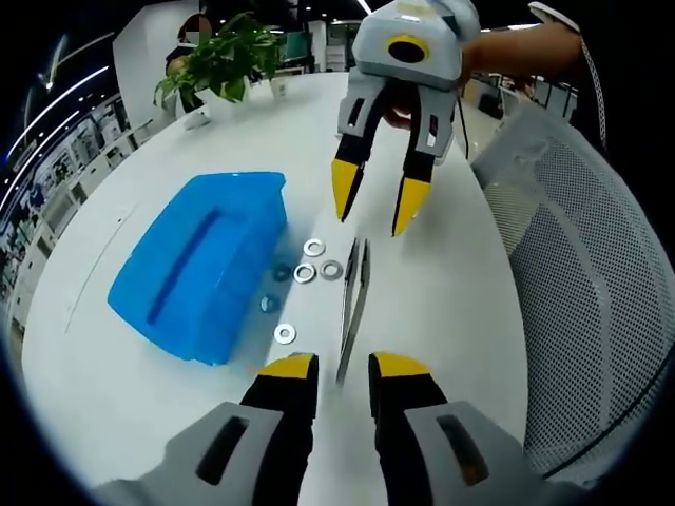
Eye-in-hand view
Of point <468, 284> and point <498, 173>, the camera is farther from point <498, 173>.
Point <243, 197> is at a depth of 20.9cm.
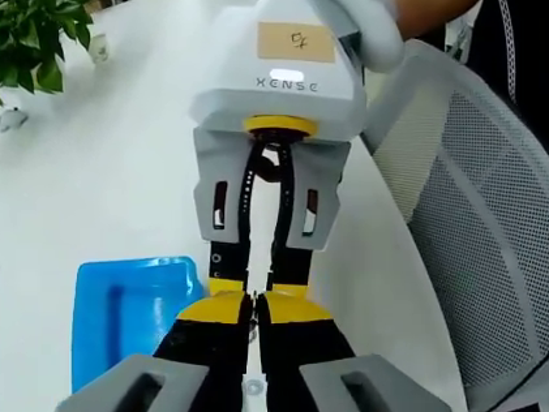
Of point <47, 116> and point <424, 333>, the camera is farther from point <47, 116>.
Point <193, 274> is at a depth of 22.3cm.
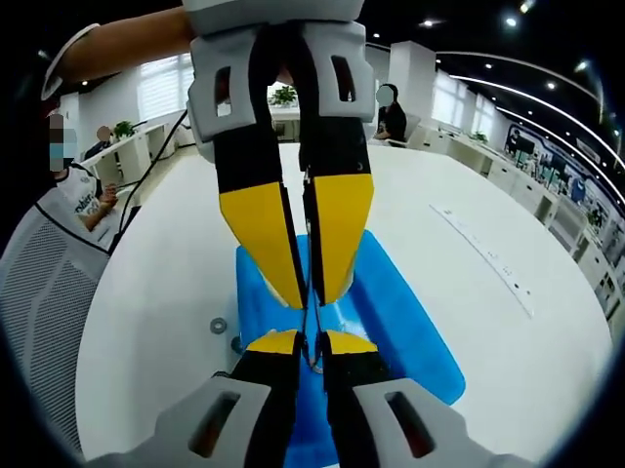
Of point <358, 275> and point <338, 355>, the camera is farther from point <358, 275>.
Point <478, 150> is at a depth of 185.5cm.
